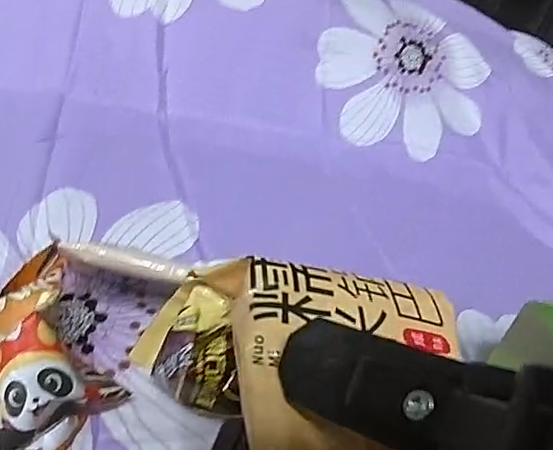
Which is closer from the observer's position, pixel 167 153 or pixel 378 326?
pixel 378 326

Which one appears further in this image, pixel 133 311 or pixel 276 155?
pixel 276 155

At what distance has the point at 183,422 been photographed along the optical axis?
235 mm

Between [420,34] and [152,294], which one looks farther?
[420,34]

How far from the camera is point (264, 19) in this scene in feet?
1.79

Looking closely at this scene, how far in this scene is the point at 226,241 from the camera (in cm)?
37.5

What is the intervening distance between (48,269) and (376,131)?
1.396 ft

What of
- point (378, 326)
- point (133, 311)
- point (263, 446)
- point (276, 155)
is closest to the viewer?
point (263, 446)

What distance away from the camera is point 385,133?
1.901 ft

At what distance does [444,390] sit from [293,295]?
5.1 centimetres

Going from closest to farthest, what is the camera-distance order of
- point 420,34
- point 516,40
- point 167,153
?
point 167,153
point 420,34
point 516,40

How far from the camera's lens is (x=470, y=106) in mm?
625

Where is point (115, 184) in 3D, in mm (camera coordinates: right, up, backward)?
(-124, 34, -395)

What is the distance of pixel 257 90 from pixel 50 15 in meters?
0.23

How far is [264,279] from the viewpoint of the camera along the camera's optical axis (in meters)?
0.12

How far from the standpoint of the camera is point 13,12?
1.506 feet

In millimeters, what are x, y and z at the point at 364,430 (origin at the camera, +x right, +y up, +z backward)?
(15, -35, -86)

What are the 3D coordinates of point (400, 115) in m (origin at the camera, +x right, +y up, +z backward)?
(0.139, 0.129, -0.589)

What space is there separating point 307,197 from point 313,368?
1.205 ft

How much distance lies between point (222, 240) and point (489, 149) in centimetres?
40.8

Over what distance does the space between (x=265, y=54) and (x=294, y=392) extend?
1.618 feet

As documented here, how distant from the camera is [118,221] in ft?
1.17

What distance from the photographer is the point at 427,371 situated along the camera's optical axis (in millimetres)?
79
